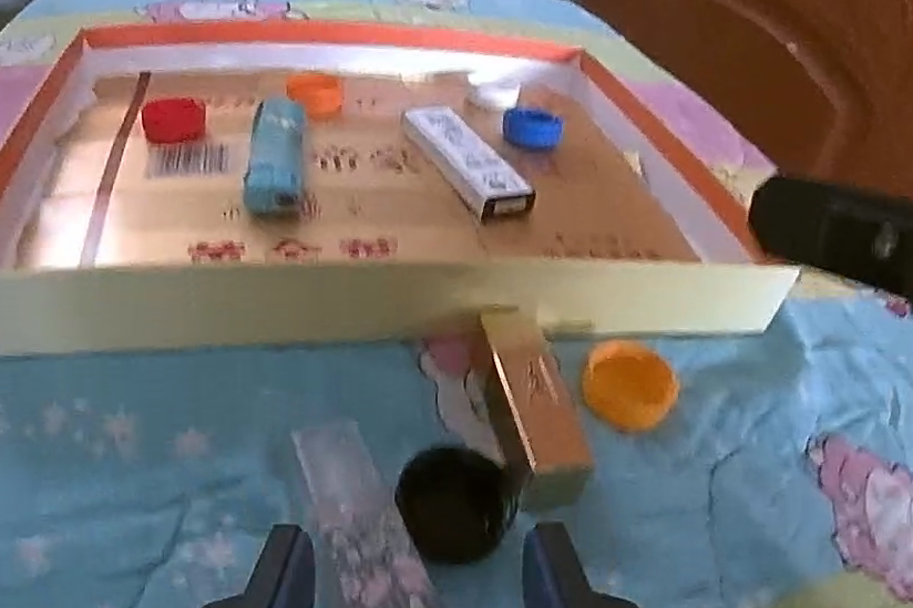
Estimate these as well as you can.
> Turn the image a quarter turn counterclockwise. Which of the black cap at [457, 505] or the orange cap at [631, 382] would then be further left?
the orange cap
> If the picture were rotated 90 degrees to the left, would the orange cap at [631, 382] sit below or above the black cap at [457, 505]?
above
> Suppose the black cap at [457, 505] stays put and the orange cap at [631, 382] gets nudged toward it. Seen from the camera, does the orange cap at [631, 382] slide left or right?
left
